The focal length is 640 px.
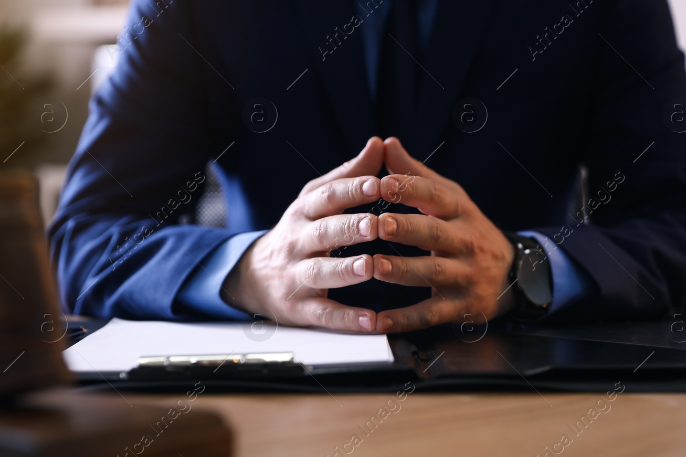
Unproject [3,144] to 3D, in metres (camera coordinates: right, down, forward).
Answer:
(-1.25, -0.31, 2.40)

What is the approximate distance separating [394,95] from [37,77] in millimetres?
2190

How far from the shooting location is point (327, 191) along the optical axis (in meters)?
0.70

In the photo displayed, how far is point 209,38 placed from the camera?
3.47 feet

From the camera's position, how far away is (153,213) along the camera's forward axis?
1002mm

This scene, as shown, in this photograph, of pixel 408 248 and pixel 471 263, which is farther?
pixel 408 248

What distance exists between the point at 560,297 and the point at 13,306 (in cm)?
57

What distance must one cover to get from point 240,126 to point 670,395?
0.80 m

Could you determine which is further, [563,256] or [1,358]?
[563,256]

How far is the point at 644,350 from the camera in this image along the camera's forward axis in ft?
1.81

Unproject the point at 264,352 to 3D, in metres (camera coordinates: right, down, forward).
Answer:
(-0.06, 0.10, 0.53)

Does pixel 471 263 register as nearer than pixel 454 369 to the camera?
No

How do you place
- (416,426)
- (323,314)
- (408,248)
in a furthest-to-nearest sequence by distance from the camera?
1. (408,248)
2. (323,314)
3. (416,426)

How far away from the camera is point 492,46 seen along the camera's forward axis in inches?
40.5

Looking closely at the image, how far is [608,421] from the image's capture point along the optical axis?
0.41 meters

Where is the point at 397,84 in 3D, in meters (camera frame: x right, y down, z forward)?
(0.09, -0.23, 1.01)

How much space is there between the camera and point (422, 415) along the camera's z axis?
0.42m

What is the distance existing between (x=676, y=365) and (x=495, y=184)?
23.8 inches

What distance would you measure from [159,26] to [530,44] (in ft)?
2.00

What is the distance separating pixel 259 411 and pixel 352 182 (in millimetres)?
303

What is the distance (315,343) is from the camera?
1.95 feet

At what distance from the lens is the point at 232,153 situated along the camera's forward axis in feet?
3.67

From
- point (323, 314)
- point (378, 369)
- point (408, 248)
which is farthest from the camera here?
point (408, 248)
